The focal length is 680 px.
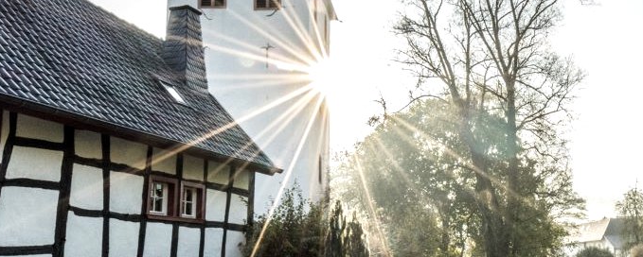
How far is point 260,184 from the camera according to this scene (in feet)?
63.8

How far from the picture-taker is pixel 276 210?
15.9 metres

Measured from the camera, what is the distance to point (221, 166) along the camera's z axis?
570 inches

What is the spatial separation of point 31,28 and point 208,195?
4.41 m

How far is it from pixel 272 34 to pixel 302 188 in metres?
4.85

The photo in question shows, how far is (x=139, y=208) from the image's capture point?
12.1 meters

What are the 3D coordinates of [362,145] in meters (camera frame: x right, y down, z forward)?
(2.04, 0.74, 31.65)

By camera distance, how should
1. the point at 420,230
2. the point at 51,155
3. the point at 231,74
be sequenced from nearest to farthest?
the point at 51,155 → the point at 231,74 → the point at 420,230

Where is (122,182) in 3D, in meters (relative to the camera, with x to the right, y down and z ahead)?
(-3.09, 0.84, 11.75)

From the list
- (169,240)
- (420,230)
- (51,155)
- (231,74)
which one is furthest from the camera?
(420,230)

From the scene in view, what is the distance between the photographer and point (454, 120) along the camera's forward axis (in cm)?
2341

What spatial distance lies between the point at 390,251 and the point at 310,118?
5075 mm

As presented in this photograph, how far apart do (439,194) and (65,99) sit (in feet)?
63.8

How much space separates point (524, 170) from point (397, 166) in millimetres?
7004

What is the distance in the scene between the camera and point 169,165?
12904 mm

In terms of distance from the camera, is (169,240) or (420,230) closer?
(169,240)

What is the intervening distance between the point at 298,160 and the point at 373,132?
9.20 meters

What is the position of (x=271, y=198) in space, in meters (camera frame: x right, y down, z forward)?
(-1.11, 1.70, 17.33)

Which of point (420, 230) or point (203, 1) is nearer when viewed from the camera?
point (203, 1)

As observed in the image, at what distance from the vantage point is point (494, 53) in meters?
22.3

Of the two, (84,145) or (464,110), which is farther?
(464,110)

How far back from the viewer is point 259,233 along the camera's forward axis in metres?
15.3

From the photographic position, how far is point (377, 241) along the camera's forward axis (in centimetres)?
2322
